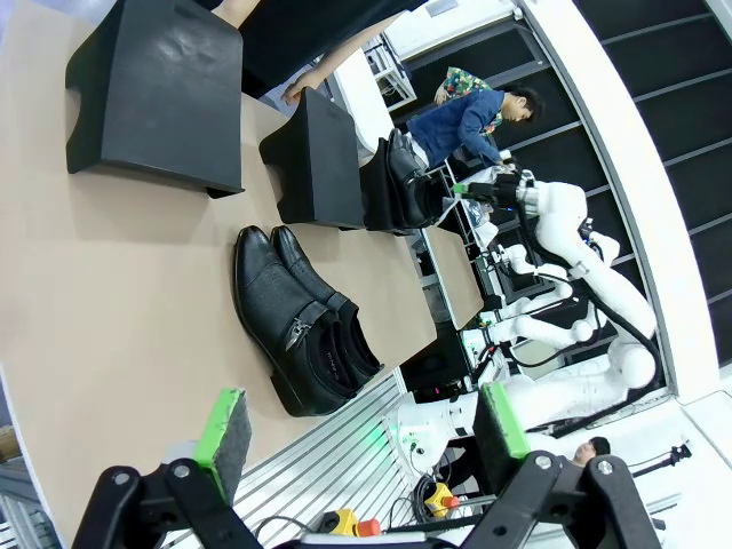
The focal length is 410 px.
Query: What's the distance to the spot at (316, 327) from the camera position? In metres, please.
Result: 0.518 metres
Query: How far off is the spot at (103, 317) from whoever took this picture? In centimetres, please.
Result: 33.6 centimetres
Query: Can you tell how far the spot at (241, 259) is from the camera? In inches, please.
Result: 20.6 inches
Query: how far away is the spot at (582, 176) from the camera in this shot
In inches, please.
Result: 178.9 inches
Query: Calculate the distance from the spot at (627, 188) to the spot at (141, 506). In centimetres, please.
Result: 518.1 centimetres
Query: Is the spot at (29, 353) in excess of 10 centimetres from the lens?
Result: yes
